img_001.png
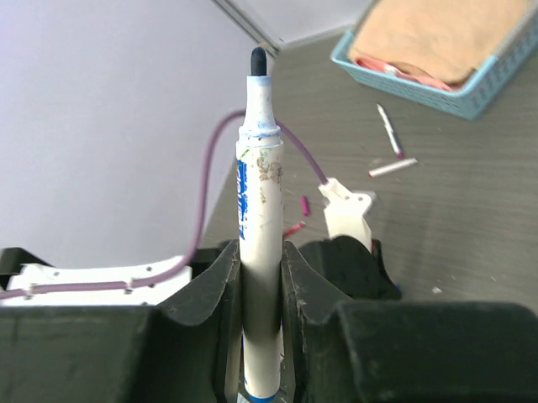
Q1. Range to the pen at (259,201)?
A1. 0.103 m

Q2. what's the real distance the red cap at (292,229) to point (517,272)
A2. 0.366 m

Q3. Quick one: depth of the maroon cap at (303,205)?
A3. 0.654 m

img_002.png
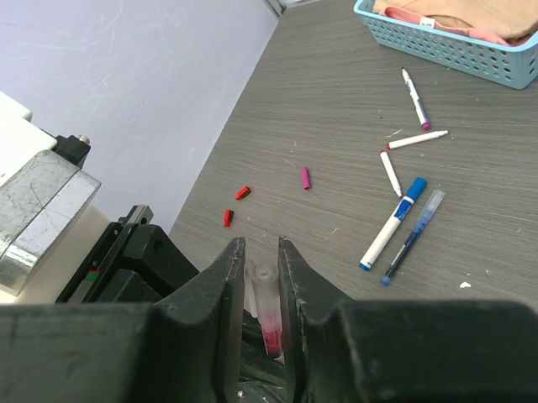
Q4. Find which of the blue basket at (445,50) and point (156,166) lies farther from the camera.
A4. Point (156,166)

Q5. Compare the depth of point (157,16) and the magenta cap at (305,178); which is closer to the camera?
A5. The magenta cap at (305,178)

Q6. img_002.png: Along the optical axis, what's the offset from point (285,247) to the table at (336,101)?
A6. 0.468 m

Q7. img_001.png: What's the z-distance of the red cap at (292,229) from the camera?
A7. 0.658 m

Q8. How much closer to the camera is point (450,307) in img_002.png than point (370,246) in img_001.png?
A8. 0.347 m

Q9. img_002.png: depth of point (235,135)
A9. 0.749 m

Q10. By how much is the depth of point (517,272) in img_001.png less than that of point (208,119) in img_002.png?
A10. 0.436 m

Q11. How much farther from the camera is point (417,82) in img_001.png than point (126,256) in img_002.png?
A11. 0.331 m

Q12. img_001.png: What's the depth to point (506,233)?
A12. 0.409 m

